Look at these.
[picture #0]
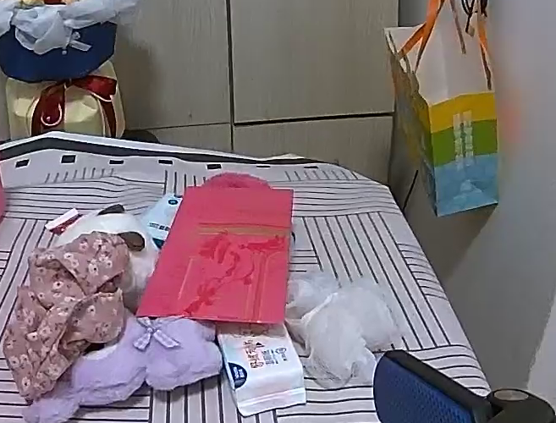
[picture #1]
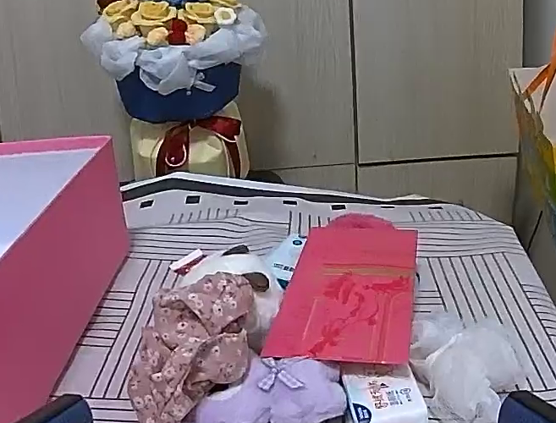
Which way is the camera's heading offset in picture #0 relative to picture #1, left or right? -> right
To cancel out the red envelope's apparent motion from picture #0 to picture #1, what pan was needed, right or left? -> right
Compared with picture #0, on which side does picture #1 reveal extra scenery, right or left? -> left
